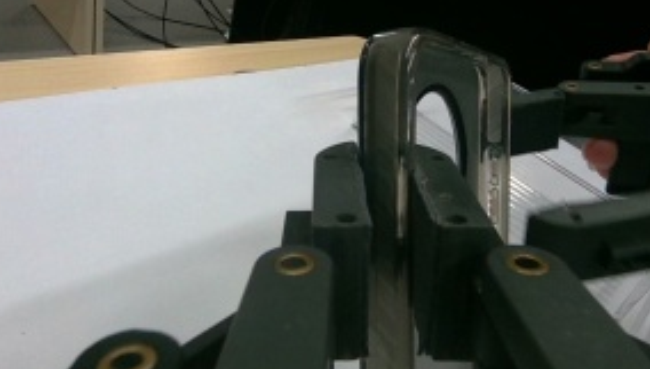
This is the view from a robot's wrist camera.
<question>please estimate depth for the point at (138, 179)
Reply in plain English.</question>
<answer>The point at (138, 179) lies at roughly 31.6cm from the camera.</answer>
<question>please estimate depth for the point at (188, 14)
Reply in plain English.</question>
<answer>The point at (188, 14) lies at roughly 197.1cm from the camera.</answer>
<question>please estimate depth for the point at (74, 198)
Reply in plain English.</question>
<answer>The point at (74, 198) lies at roughly 29.1cm from the camera.</answer>
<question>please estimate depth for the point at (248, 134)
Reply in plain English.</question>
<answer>The point at (248, 134) lies at roughly 38.9cm from the camera.</answer>
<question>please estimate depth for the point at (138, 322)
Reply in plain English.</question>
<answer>The point at (138, 322) lies at roughly 24.0cm from the camera.</answer>
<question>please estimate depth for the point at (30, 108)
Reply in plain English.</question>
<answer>The point at (30, 108) lies at roughly 34.2cm from the camera.</answer>
